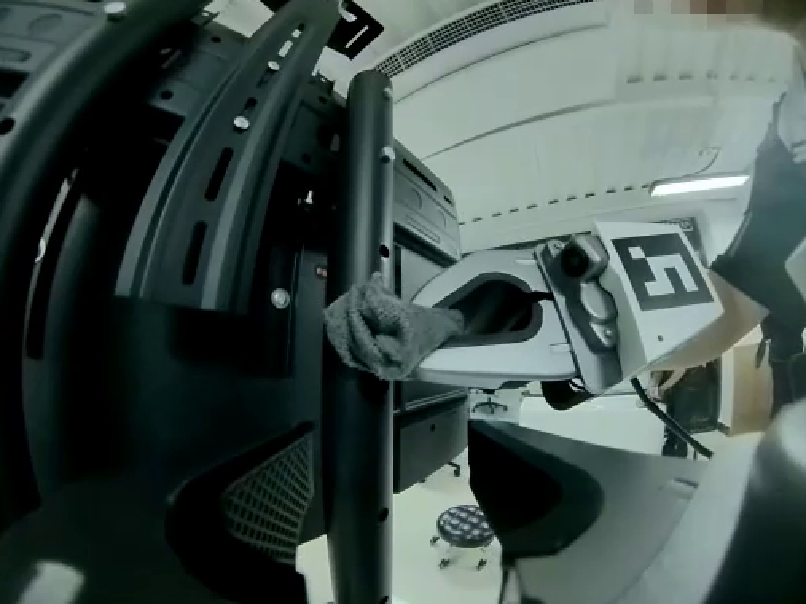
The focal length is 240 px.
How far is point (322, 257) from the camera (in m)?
0.239
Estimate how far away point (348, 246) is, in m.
0.159
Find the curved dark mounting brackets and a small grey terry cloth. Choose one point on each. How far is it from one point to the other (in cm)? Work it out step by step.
Curved dark mounting brackets: at (228, 128), depth ≈ 12.8 cm
Small grey terry cloth: at (384, 332), depth ≈ 10.9 cm
Gap across the image ≈ 18.0 cm
Depth gap = 12.8 − 10.9 = 1.9 cm
Total distance = √(gap across the image² + depth gap²) = √(18.0² + 1.9²) = 18.1 cm
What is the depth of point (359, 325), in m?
0.110
